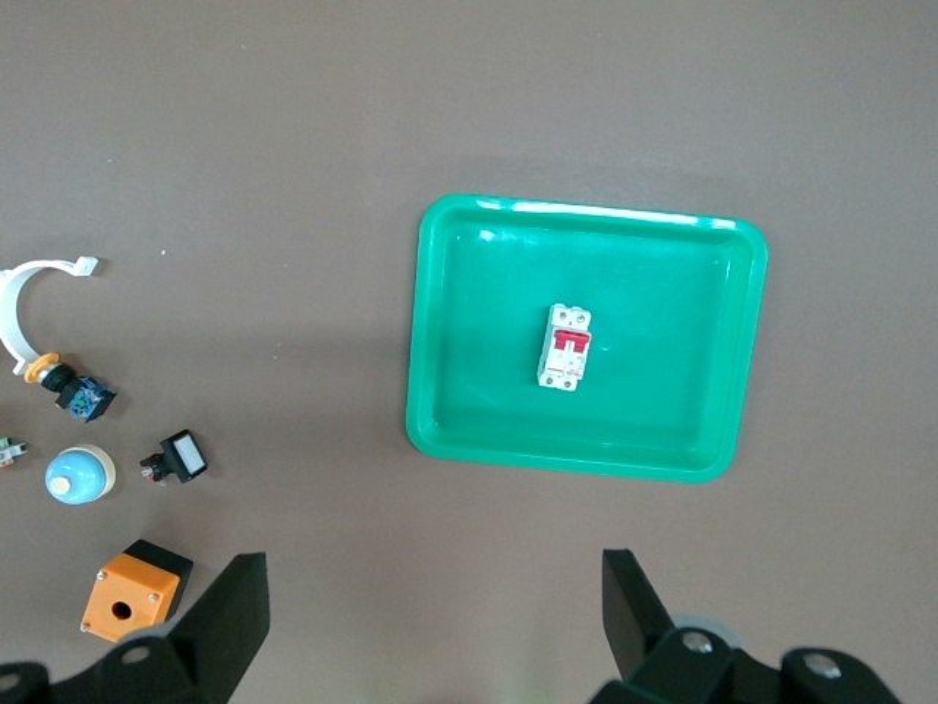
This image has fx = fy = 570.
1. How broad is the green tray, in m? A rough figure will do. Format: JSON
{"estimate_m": 0.33}
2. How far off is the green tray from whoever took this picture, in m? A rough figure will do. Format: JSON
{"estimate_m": 0.57}
